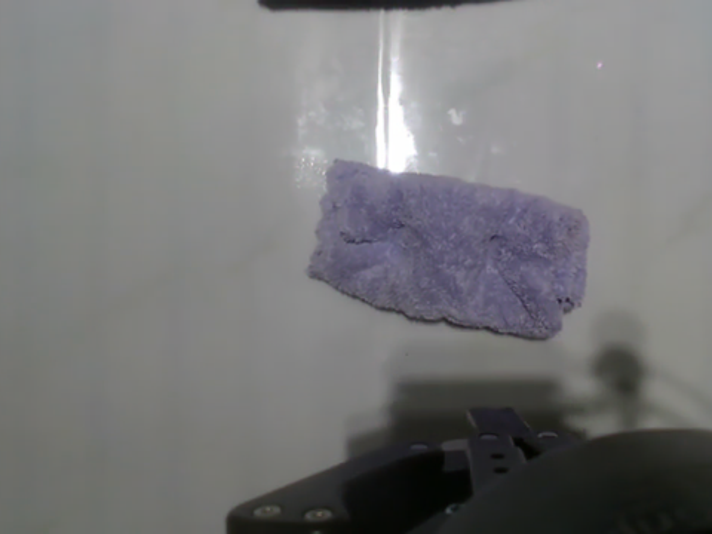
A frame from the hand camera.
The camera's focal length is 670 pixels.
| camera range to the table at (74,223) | 41.1 cm |
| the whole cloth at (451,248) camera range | 35.4 cm |
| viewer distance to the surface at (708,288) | 38.8 cm |
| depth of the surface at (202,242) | 40.6 cm |
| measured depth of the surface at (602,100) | 39.0 cm |
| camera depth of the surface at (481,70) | 39.5 cm |
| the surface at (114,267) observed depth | 40.9 cm |
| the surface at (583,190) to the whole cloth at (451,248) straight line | 9.8 cm |
